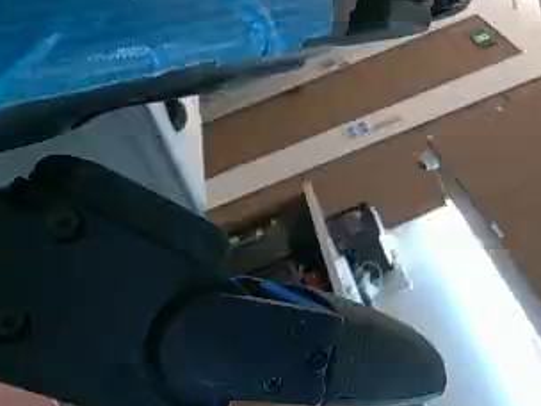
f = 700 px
d(the surface at <490, 177>, the surface at <378, 203>) (feet)	2
farther from camera (the surface at <239, 152> vs the surface at <401, 264>)	surface at <239, 152>
the surface at <447, 184> distance from viewpoint (feet)	10
the surface at <490, 177> distance from lens (feet)	10
range the surface at <239, 152> to the surface at <310, 255> (feet)	4
straight-line distance the surface at <401, 264> to the surface at <497, 134> (feet)	3
